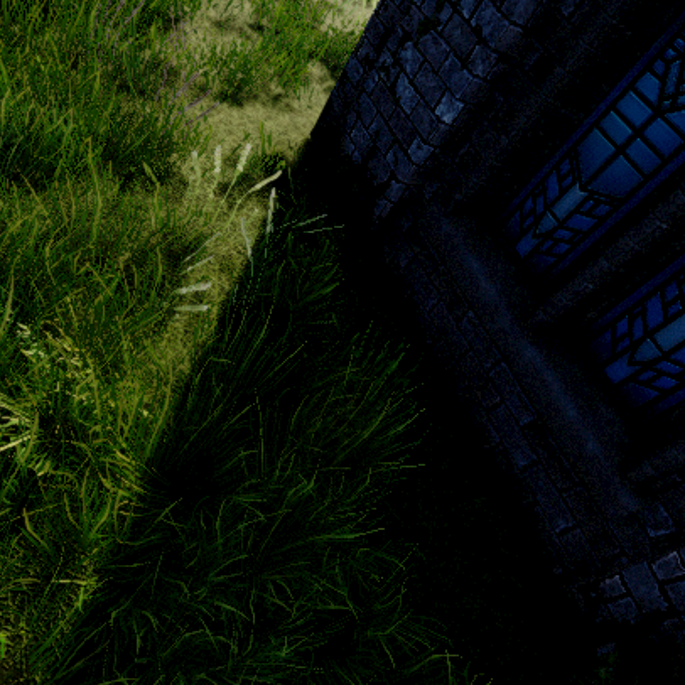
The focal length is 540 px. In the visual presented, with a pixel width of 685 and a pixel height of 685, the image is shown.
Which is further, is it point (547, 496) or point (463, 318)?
point (463, 318)

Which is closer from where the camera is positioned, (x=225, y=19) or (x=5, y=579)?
(x=5, y=579)

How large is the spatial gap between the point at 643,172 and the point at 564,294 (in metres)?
0.80

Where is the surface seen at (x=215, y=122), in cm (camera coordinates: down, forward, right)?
(-203, 479, -117)

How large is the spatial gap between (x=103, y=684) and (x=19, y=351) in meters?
1.45

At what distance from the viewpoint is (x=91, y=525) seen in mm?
2492

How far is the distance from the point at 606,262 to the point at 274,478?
215 centimetres

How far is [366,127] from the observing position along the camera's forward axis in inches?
169

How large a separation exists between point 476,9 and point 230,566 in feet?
11.7

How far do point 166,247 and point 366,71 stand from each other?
235 cm

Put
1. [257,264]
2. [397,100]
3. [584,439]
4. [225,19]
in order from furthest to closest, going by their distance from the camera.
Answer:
[225,19], [397,100], [257,264], [584,439]

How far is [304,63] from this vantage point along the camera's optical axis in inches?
233

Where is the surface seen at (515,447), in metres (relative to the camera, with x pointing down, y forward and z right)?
(0.70, 3.75, 1.18)

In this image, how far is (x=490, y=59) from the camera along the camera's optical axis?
3305mm

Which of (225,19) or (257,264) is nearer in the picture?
(257,264)

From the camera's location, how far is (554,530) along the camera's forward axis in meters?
3.58

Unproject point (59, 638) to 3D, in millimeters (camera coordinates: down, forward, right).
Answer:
(1198, 2332, -1157)

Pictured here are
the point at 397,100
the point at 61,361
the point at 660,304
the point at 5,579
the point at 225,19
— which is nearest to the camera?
the point at 5,579

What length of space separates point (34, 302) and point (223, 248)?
1.37m

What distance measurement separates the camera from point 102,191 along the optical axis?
146 inches

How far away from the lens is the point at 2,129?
342 centimetres

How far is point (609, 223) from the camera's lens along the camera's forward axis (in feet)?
10.3

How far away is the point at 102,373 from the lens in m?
2.85
